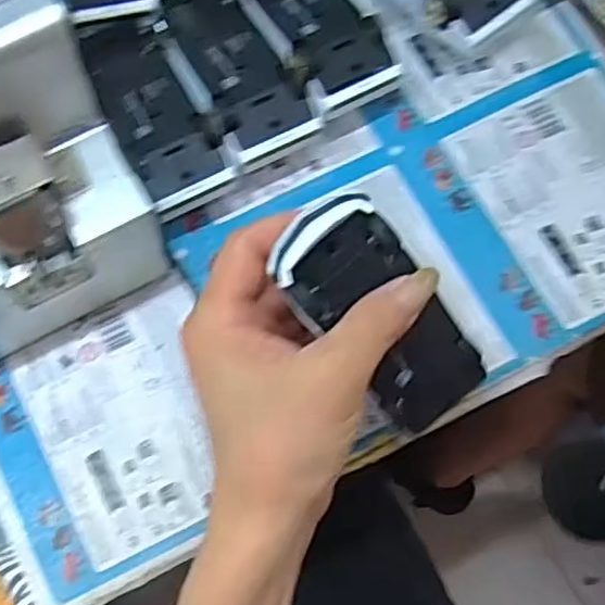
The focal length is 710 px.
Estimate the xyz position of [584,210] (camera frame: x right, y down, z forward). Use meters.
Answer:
(0.160, -0.051, 0.436)

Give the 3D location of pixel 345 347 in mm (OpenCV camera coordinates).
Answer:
(16, 19, 289)

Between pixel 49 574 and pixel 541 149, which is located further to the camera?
pixel 541 149

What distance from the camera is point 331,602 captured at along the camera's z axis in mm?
540

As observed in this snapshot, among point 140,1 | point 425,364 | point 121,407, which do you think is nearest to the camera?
point 425,364

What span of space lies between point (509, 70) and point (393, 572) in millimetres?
372

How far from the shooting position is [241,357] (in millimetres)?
288

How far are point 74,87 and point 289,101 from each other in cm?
12.5

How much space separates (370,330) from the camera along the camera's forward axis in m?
0.294

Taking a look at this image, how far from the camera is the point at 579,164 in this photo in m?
0.445

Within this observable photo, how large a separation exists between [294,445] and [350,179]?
206 millimetres

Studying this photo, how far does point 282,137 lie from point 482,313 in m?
0.147

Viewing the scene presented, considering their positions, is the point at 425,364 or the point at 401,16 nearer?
the point at 425,364

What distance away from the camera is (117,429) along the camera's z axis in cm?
37.4

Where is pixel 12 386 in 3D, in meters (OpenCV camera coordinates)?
(-0.160, 0.046, 0.376)

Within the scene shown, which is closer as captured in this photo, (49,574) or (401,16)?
(49,574)

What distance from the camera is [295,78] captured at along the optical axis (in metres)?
0.405

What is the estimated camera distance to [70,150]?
0.334 metres

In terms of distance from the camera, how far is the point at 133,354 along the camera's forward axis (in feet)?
1.273

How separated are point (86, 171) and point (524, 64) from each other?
0.283m

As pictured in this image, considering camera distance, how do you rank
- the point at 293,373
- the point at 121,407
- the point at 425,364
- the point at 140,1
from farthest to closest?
the point at 140,1, the point at 121,407, the point at 425,364, the point at 293,373

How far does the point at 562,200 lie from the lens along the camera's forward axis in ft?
1.425
